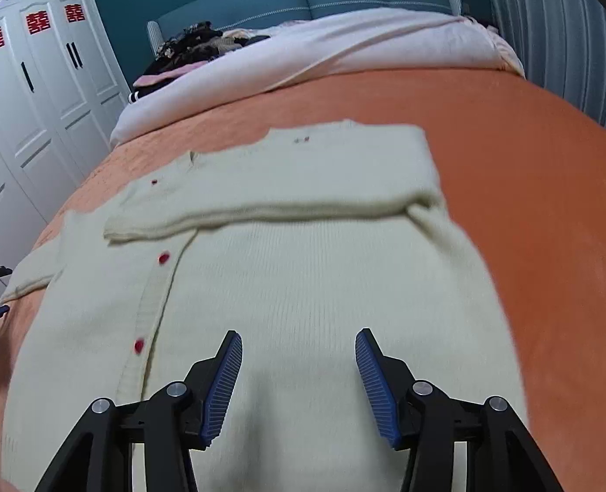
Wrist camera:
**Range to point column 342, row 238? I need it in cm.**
approximately 20.8 centimetres

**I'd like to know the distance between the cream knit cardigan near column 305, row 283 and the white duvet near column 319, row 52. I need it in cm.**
approximately 79.5 centimetres

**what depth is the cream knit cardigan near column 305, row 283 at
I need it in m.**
approximately 0.184 metres

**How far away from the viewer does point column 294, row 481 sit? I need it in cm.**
approximately 9.7 centimetres

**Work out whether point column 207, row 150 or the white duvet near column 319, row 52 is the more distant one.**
the white duvet near column 319, row 52

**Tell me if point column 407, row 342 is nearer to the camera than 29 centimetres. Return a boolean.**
true

